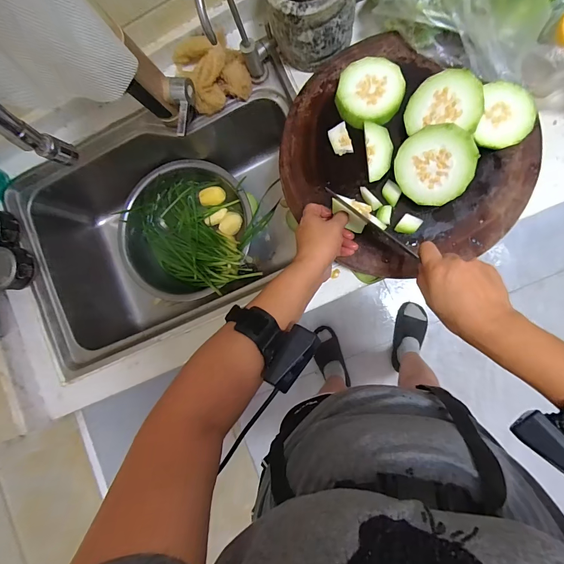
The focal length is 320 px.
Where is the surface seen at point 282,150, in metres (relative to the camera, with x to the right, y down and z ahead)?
(0.001, -0.219, 0.529)

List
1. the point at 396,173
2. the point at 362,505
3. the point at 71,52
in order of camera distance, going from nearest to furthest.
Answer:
1. the point at 362,505
2. the point at 71,52
3. the point at 396,173

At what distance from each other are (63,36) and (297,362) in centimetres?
42.4

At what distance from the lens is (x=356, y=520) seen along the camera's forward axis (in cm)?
21.8

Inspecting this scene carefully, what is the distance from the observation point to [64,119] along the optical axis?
2.221 feet

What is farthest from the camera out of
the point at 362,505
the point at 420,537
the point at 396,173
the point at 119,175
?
the point at 119,175

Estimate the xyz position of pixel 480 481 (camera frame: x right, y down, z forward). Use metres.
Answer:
(0.175, 0.175, 0.283)

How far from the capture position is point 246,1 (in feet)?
1.82

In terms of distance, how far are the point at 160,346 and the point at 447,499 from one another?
0.55 metres

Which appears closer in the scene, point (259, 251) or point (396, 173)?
point (396, 173)

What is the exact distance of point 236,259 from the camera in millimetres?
703

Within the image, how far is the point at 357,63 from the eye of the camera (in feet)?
1.57

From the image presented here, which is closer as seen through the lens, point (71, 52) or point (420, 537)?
point (420, 537)

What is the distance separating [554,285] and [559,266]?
76 mm

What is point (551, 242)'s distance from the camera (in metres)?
1.19

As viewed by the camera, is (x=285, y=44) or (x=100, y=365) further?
(x=100, y=365)

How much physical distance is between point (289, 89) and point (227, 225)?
1.056 feet

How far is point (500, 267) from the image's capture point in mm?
1244

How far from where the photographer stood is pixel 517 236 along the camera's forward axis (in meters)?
1.21

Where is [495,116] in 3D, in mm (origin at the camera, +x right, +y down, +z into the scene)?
(299, -232, 434)

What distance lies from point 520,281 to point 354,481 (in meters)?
1.31

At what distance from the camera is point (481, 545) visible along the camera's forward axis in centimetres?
20.0

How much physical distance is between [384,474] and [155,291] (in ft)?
2.20
